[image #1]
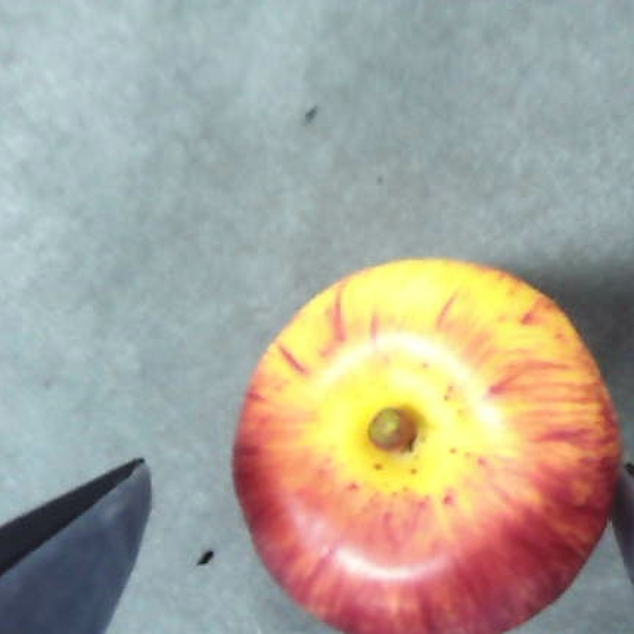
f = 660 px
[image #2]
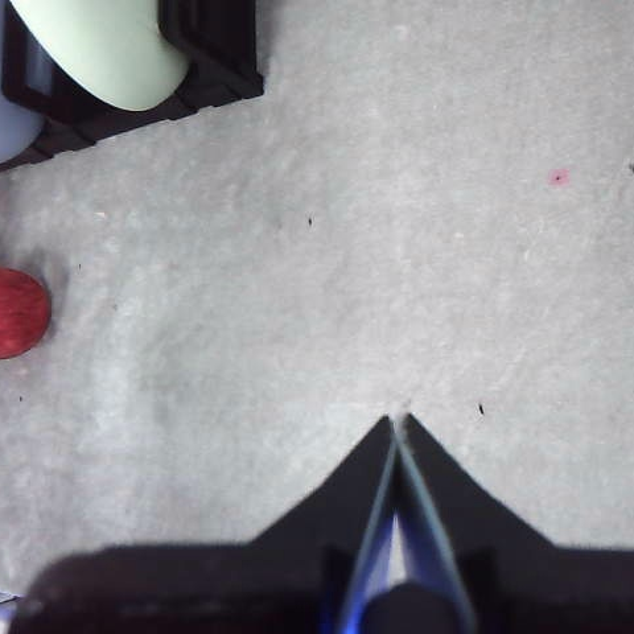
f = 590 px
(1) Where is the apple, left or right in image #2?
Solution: Left.
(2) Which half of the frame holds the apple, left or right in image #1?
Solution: Right.
